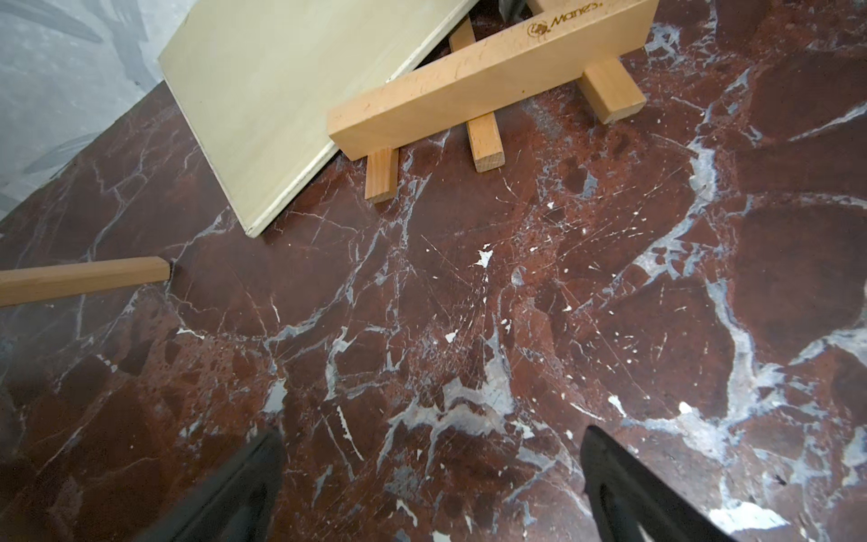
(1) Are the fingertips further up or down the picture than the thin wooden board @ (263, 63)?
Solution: down
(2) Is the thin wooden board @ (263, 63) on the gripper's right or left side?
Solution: left
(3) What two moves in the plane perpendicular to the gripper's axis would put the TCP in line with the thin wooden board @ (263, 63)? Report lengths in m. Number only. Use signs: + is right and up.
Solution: -0.151, 0.120
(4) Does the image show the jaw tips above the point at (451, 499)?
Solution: yes
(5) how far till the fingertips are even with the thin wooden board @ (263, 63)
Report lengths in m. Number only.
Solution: 0.260
